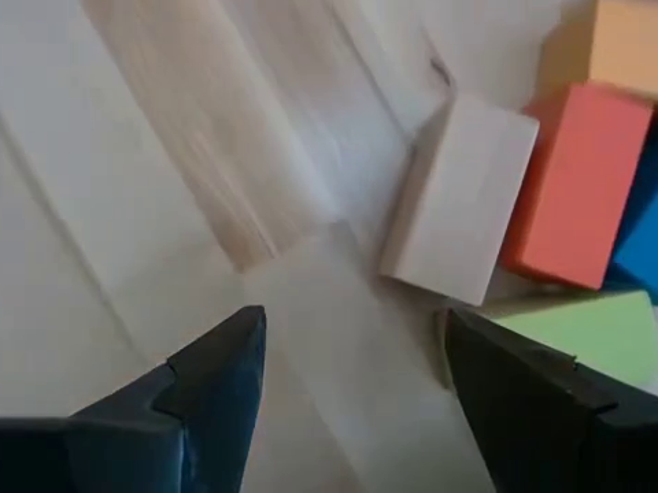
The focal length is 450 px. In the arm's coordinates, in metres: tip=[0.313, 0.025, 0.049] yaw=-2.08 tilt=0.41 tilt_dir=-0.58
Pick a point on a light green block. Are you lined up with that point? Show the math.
Light green block: pixel (601, 326)
Going straight down, the gripper lands at: (340, 306)
Offset right in the image ≈ 0.080 m
Offset up in the image ≈ -0.004 m
Image right, in the arm's axes = (cos(yaw), sin(yaw)) = (cos(-2.08), sin(-2.08)) = (-0.487, -0.873)
Image up, in the arm's axes = (-sin(yaw), cos(yaw)) = (0.873, -0.487)
Move = offset right × image right + offset up × image up = 0.080 × (-0.487, -0.873) + (-0.004) × (0.873, -0.487) = (-0.042, -0.068) m
Goal = tip + move = (0.313, 0.025) + (-0.042, -0.068) = (0.271, -0.043) m
Distance to move = √((-0.042)² + (-0.068)²) = 0.080 m
Lined up (within 0.02 m)? 0.080 ≥ 0.02, so no
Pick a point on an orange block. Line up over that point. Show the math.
Orange block: pixel (594, 122)
Going straight down, the gripper lands at: (340, 306)
Offset right in the image ≈ 0.078 m
Offset up in the image ≈ 0.060 m
Image right, in the arm's axes = (cos(yaw), sin(yaw)) = (cos(-2.08), sin(-2.08)) = (-0.487, -0.873)
Image up, in the arm's axes = (-sin(yaw), cos(yaw)) = (0.873, -0.487)
Move = offset right × image right + offset up × image up = 0.078 × (-0.487, -0.873) + 0.060 × (0.873, -0.487) = (0.014, -0.097) m
Goal = tip + move = (0.313, 0.025) + (0.014, -0.097) = (0.327, -0.072) m
Distance to move = √(0.014² + (-0.097)²) = 0.098 m
Lined up already (within 0.02 m)? 0.098 ≥ 0.02, so no
